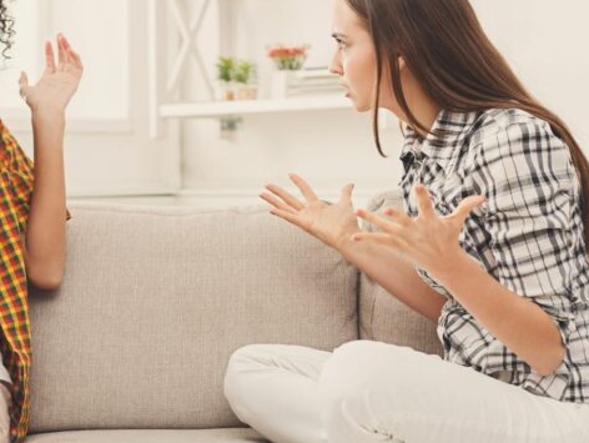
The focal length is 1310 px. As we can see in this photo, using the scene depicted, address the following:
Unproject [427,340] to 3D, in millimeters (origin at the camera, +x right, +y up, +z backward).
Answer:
(225, -201, -2248)

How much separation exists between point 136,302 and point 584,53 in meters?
1.49

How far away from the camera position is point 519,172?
73.8 inches

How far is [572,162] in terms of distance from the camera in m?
1.97

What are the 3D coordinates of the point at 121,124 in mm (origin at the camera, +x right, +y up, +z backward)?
(-537, 302, -4037)

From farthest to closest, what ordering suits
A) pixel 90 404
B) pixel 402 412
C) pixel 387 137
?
1. pixel 387 137
2. pixel 90 404
3. pixel 402 412

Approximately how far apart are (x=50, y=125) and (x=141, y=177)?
6.17ft

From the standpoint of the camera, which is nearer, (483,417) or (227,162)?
(483,417)

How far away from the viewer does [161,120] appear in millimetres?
3863

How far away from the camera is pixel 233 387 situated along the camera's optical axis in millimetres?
2149

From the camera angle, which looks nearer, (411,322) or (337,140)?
(411,322)

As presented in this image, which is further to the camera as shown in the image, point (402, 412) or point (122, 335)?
point (122, 335)

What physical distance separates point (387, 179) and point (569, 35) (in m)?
0.66

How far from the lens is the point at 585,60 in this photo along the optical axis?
3245 millimetres

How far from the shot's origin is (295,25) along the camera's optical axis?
12.7 ft

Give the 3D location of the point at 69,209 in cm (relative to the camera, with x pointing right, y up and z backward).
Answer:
(-41, 2, -237)

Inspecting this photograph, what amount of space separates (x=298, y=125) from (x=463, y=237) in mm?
1962

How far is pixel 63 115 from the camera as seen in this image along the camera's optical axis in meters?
2.26

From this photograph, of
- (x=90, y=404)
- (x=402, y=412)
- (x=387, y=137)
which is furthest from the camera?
(x=387, y=137)

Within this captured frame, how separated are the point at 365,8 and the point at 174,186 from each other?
2.18 metres

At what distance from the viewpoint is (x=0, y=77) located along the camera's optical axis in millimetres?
3901

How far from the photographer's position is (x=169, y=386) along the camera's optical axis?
2.24 m

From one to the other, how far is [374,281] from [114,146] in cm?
195
